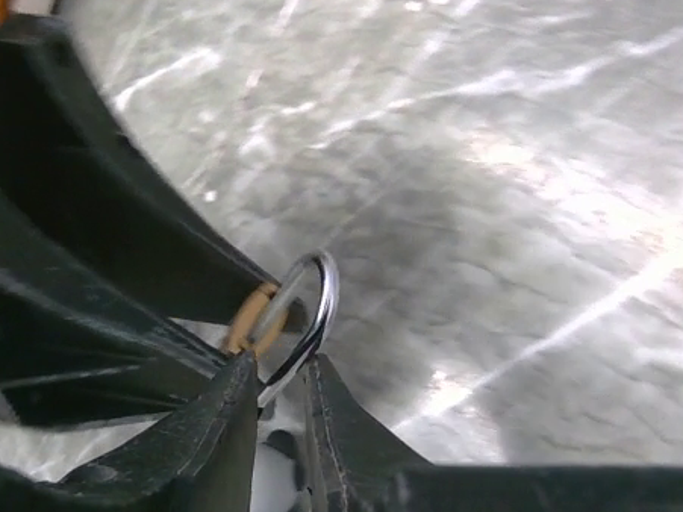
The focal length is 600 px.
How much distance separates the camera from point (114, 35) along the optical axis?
0.378 m

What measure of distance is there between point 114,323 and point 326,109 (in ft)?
0.413

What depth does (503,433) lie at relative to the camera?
16.6 centimetres

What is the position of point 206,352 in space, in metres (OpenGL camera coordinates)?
(-0.037, -0.027, -0.162)

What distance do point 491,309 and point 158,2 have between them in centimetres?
27.8

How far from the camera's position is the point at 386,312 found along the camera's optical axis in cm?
20.0

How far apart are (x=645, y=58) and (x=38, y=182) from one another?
17.4 cm

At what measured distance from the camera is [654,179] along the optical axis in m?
0.155

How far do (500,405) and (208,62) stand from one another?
0.221 metres

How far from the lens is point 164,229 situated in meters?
0.182

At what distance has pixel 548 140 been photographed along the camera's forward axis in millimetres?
175

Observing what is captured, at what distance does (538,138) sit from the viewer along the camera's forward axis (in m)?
0.177

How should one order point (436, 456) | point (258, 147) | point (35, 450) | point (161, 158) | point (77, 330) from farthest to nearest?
1. point (35, 450)
2. point (161, 158)
3. point (258, 147)
4. point (436, 456)
5. point (77, 330)

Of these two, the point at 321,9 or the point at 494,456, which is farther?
the point at 321,9

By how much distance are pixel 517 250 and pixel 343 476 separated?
0.380ft

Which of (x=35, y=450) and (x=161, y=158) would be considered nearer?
(x=161, y=158)

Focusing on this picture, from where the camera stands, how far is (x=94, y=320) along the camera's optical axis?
0.147 meters

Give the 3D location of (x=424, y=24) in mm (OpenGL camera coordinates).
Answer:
(28, 80, -213)

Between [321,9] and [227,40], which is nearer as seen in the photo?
[321,9]

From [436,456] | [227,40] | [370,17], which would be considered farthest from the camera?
[227,40]

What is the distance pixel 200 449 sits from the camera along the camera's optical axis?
0.083 m

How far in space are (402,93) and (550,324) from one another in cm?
9.7

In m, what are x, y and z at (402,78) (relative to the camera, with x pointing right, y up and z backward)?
(0.021, 0.062, -0.215)
